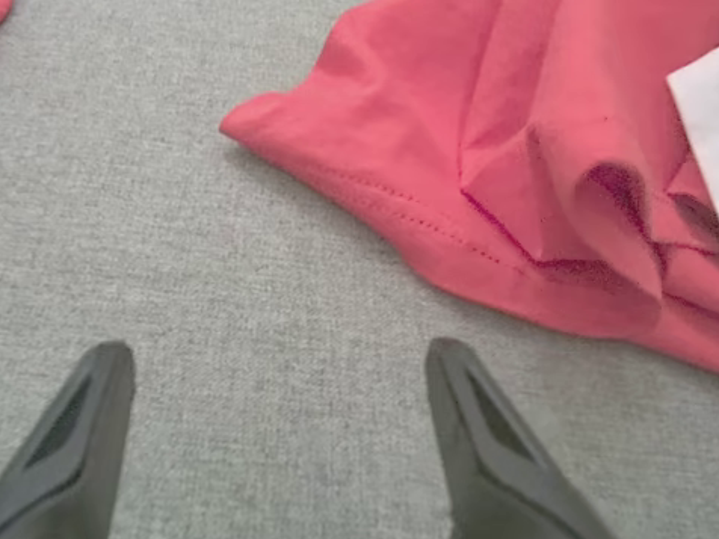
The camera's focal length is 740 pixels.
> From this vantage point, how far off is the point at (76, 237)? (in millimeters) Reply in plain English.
Measured from the camera, the point at (76, 237) is 169 millimeters away.
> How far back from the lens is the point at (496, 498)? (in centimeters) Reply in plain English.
From the viewpoint of this photo, the point at (496, 498) is 8.0 centimeters away.
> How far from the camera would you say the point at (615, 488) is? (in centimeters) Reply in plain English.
The z-distance from the camera to the point at (615, 488) is 15.3 centimeters.
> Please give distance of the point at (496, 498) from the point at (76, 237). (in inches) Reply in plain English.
The point at (496, 498) and the point at (76, 237) sit about 4.9 inches from each other.
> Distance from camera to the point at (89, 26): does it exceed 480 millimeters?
no
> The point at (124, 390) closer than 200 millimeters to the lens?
yes
